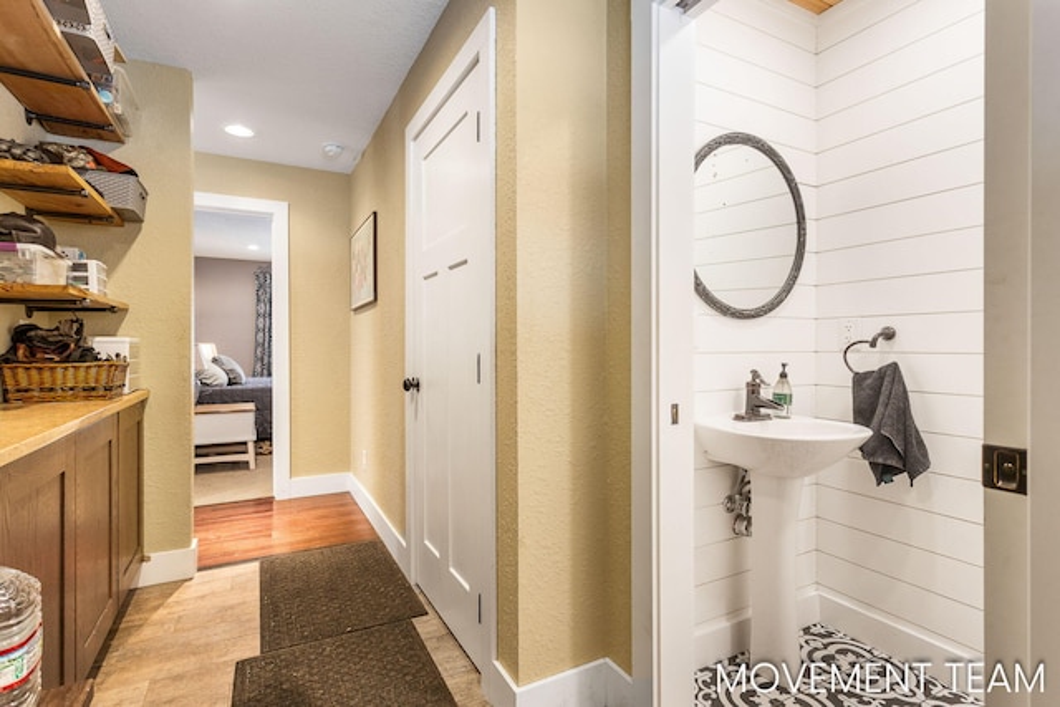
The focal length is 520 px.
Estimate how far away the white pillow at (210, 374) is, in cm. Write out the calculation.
Endpoints: (196, 377), (228, 377)
Actual size ≈ 33.1 cm
Size in pixels = 228 - 196 = 32 px
Depth = focal length × actual size / size in pixels = 520 × 33.1 / 32 = 537.9 cm
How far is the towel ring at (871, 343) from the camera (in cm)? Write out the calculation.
Endpoints: (846, 368), (893, 326)
Actual size ≈ 23.6 cm
Size in pixels = √((893 - 846)² + (368 - 326)²) = 63 px
Depth = focal length × actual size / size in pixels = 520 × 23.6 / 63 = 194.8 cm
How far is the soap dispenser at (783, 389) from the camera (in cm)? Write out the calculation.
Endpoints: (784, 362), (784, 415)
Actual size ≈ 19.9 cm
Size in pixels = 415 - 362 = 53 px
Depth = focal length × actual size / size in pixels = 520 × 19.9 / 53 = 195.2 cm
